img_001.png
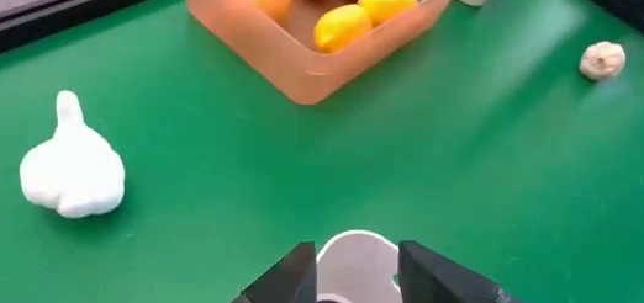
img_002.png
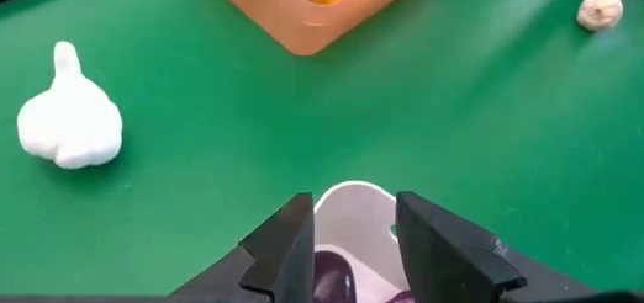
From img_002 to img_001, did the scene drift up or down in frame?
down

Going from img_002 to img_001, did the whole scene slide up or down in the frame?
down

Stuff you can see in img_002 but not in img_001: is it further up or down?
down

